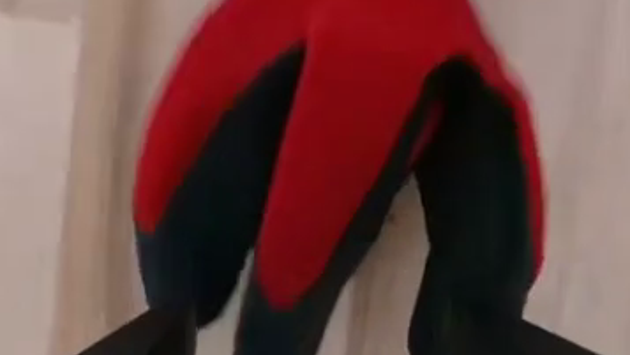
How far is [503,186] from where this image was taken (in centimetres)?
12.3

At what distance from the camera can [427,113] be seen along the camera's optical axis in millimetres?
128

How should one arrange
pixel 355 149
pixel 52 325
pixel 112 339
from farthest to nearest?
pixel 52 325, pixel 355 149, pixel 112 339

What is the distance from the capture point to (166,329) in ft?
0.279

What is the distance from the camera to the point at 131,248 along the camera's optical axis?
0.569 ft

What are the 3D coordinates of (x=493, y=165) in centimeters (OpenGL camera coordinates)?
(3.7, 0.2, -12.4)

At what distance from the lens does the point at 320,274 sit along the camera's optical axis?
0.117m

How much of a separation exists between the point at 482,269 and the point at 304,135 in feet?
0.152

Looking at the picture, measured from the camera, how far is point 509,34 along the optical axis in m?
0.196

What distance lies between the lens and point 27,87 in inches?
6.78

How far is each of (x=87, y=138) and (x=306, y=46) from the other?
0.086 m

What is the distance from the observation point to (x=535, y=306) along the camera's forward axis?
19.1 centimetres

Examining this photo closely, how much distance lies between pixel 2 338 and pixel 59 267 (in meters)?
0.028

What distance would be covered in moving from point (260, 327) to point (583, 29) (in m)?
0.152

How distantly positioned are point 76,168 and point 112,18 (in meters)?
0.048

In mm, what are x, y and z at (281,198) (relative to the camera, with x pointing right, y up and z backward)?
(-7, -4, -114)

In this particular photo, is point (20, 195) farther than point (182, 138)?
Yes

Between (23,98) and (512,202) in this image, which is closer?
(512,202)

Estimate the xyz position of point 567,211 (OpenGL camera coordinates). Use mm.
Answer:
(83, -11, -195)

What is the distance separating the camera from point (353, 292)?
18.3cm

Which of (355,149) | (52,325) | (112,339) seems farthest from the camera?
(52,325)

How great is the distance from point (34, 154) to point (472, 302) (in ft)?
0.451

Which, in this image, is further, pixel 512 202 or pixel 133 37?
pixel 133 37
